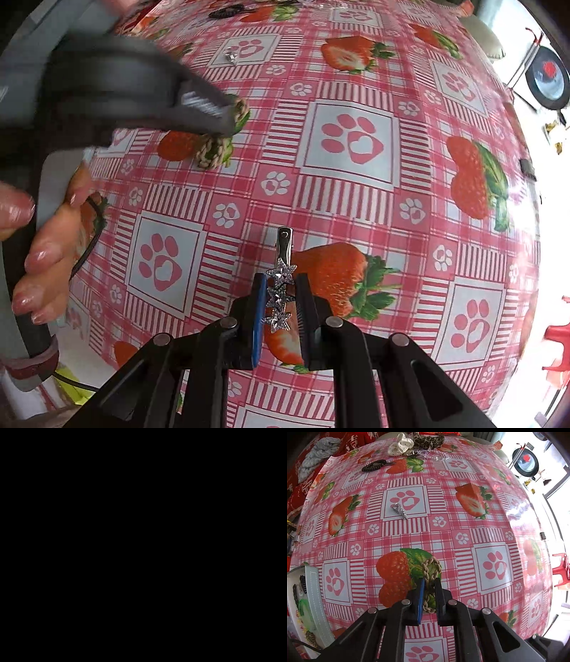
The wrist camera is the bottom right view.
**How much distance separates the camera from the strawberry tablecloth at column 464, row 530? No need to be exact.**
15 cm

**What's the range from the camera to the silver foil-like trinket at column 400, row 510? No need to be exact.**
15 cm

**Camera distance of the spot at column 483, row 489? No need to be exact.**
18 cm

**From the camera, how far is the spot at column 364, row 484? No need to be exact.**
16 cm

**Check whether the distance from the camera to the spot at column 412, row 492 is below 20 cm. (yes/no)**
Yes

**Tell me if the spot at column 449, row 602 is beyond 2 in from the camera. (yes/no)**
Yes

